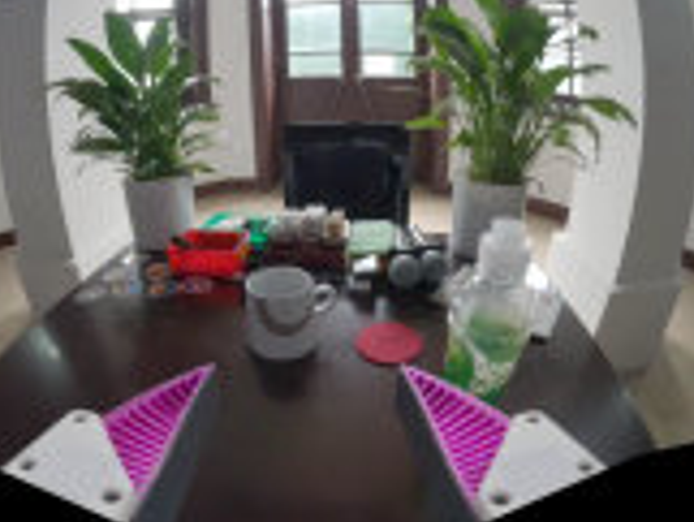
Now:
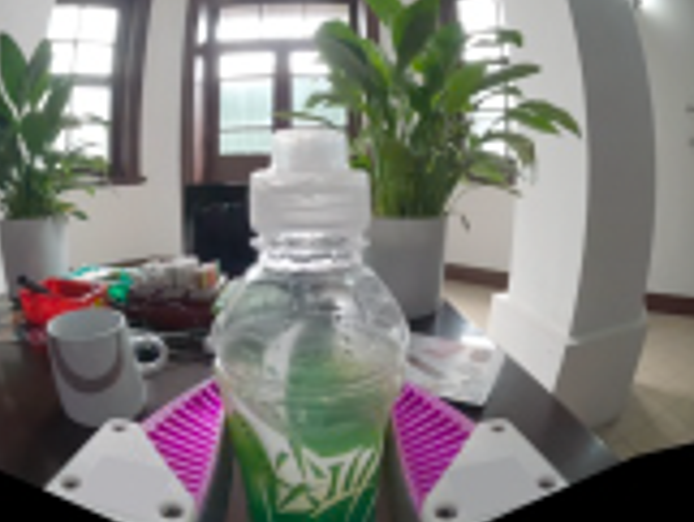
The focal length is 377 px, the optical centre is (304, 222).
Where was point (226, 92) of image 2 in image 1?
[292, 18]
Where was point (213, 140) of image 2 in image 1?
[282, 63]
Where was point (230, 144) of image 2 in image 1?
[300, 67]
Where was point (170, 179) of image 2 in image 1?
[242, 103]
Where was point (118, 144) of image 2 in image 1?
hidden
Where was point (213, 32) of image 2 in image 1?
out of view
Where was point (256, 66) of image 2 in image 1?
out of view
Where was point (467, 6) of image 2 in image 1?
out of view
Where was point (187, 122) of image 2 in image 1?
[255, 48]
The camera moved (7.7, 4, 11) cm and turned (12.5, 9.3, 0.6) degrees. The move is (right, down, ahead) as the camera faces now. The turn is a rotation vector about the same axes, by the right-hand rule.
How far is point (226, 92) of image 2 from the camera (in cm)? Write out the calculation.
In image 1: (292, 18)
Lens distortion: too large to triangulate
Depth ≈ 372.8 cm
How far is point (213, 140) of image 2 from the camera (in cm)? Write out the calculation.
In image 1: (282, 63)
Lens distortion: too large to triangulate
Depth ≈ 379.7 cm
